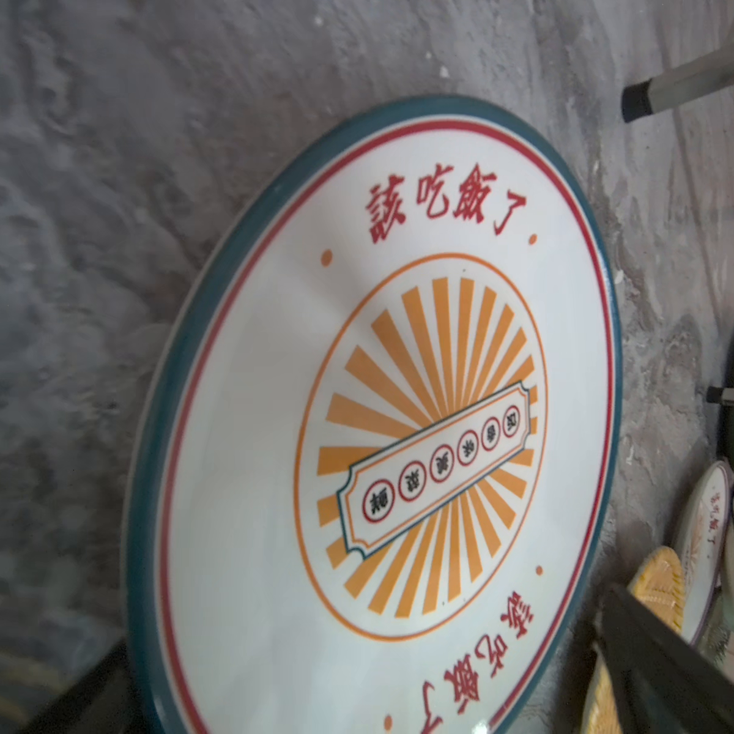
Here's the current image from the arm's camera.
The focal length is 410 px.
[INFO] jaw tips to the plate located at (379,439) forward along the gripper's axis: 42 mm
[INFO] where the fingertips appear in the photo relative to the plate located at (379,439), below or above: below
